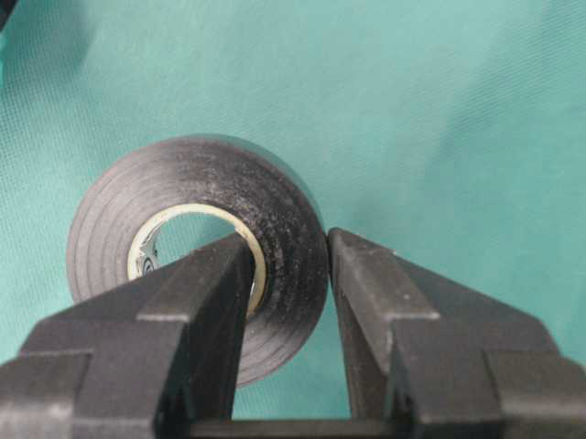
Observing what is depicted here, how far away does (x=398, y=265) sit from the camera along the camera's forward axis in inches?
4.64

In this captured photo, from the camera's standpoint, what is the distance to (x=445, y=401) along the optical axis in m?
0.077

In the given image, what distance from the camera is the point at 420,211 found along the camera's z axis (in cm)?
21.8

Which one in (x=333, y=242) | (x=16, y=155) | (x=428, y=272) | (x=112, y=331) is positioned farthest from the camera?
(x=16, y=155)

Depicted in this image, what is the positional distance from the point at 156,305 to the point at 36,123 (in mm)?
143

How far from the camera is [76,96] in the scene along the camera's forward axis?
214 mm

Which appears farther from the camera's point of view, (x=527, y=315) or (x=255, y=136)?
(x=255, y=136)

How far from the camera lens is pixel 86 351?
81mm

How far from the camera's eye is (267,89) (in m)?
0.219

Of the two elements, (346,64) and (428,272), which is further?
(346,64)

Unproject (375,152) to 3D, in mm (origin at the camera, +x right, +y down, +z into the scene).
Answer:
(32, -28, 219)

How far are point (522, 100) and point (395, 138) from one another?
52 millimetres

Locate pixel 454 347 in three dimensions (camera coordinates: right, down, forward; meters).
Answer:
(0.022, 0.016, 0.080)

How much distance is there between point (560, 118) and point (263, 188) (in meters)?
0.134

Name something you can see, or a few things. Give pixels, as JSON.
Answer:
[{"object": "black tape roll", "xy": [197, 242]}]

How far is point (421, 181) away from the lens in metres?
0.219

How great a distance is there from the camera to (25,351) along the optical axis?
8.1 cm
